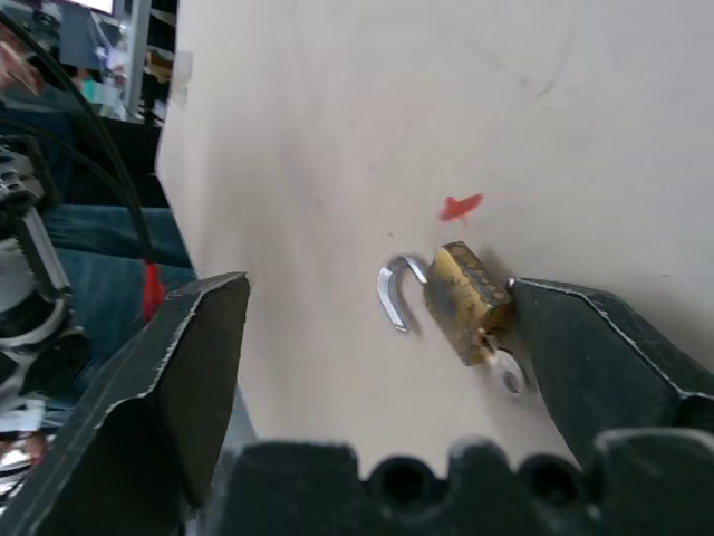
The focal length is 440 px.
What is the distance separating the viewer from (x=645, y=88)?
3.27 inches

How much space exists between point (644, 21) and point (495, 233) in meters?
0.051

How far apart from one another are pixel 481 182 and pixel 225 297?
0.235 ft

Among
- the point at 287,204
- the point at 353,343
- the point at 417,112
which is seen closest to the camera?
the point at 417,112

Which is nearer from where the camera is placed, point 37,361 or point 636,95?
point 636,95

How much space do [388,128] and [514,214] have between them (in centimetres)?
6.0

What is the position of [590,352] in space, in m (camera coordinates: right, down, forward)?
(0.040, 0.014, 0.074)

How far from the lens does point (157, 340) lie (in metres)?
0.066

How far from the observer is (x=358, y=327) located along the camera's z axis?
0.524 ft

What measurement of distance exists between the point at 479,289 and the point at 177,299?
6.7 centimetres

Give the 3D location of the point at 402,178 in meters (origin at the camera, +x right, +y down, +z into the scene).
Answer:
(0.016, -0.029, 0.142)

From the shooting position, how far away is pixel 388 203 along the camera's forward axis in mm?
147

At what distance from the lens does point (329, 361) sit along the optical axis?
0.177 meters

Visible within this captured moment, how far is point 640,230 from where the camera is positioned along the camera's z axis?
0.274 feet

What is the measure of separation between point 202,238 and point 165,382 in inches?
11.54

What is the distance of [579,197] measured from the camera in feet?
0.308

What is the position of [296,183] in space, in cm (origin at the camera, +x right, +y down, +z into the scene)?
(-2.5, -3.8, 20.3)

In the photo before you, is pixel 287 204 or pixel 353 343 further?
pixel 287 204

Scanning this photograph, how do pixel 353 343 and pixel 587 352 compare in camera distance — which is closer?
pixel 587 352

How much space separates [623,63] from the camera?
0.086 metres

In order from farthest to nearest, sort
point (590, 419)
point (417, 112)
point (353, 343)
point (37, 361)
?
point (37, 361)
point (353, 343)
point (417, 112)
point (590, 419)

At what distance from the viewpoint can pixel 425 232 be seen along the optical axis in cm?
13.3

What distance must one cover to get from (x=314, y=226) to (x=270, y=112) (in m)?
0.084
